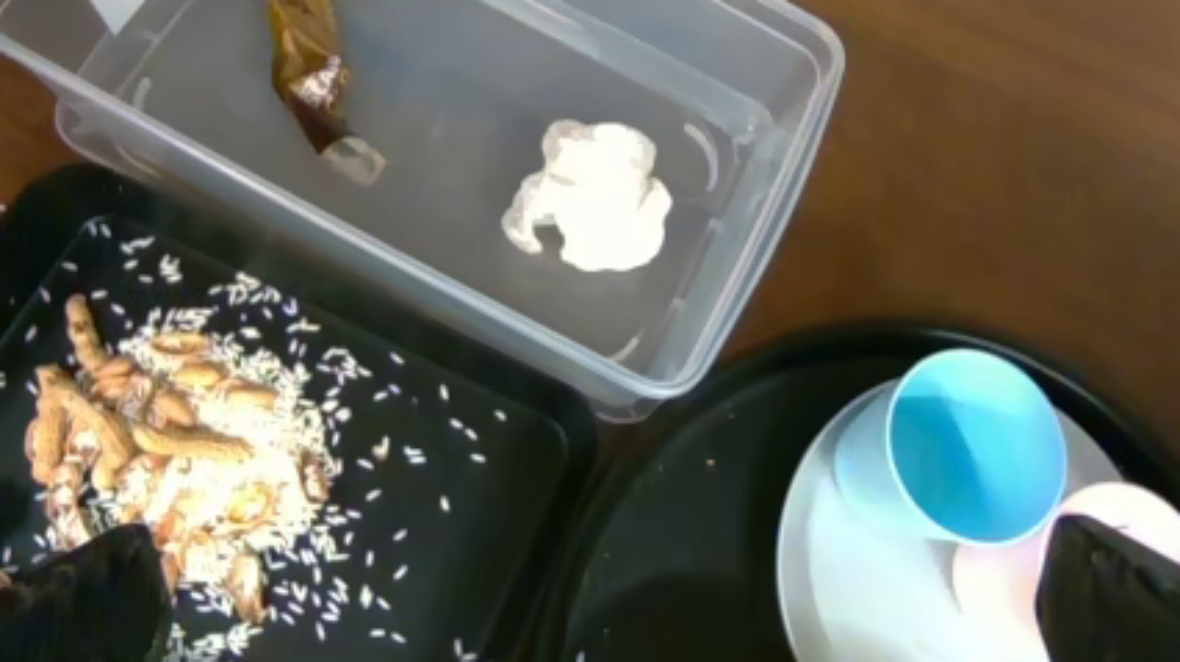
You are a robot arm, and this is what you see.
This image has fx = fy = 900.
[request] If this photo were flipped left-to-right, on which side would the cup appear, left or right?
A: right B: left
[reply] B: left
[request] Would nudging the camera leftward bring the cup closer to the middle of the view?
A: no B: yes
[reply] A: no
